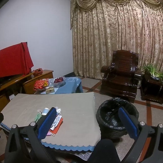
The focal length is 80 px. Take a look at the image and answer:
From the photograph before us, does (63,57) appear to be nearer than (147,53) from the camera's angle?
No

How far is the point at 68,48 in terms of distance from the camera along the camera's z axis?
2.648 m

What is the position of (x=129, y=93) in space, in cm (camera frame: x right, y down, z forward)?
(91.9, 23.2, 127.3)

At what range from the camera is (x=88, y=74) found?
2769 mm

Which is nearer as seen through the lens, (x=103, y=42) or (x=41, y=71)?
(x=41, y=71)

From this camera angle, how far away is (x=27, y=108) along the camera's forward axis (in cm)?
66.9

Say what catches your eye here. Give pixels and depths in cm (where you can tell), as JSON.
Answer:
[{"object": "plant", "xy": [155, 74]}, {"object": "black bag", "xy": [117, 115]}, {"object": "cup", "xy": [46, 111], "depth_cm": 59.6}]

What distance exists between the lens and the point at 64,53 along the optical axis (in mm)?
2560

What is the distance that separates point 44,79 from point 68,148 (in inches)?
40.75

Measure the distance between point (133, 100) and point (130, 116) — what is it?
157.0 centimetres

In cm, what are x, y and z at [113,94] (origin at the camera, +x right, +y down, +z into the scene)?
(72.8, 29.8, 164.8)

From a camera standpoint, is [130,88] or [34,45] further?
[34,45]

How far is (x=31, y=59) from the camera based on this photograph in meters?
1.676

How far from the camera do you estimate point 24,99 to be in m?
0.835

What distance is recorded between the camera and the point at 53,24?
1.844 meters

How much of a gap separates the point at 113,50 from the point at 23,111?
2.360 metres

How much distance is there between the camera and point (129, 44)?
1598mm

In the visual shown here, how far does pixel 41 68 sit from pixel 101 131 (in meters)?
1.754
